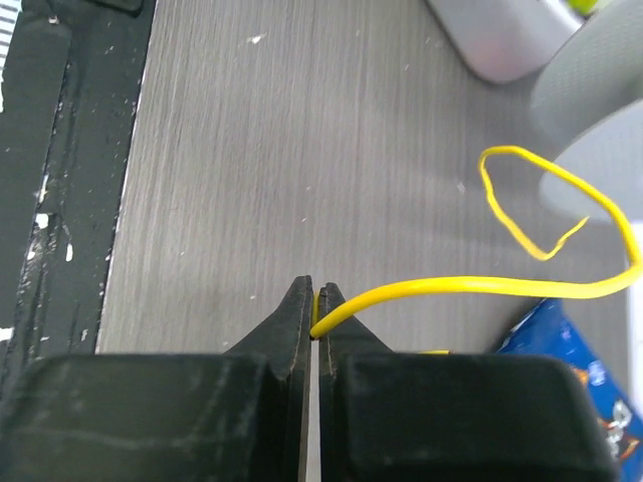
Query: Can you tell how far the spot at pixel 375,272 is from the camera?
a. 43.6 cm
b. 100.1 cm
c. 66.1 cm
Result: a
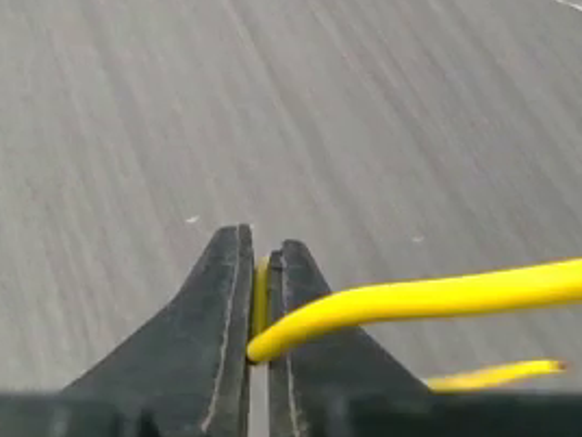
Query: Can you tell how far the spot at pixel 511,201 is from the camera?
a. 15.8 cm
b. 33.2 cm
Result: b
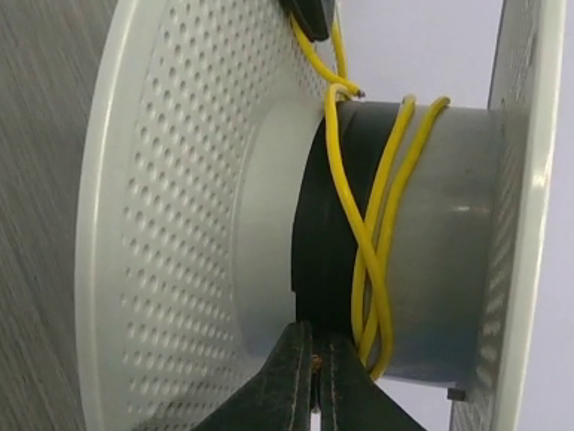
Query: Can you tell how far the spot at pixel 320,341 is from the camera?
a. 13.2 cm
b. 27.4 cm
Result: a
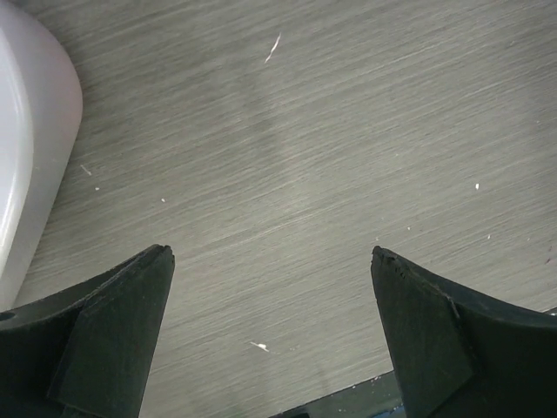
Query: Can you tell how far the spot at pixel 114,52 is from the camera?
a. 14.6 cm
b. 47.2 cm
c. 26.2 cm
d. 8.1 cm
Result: c
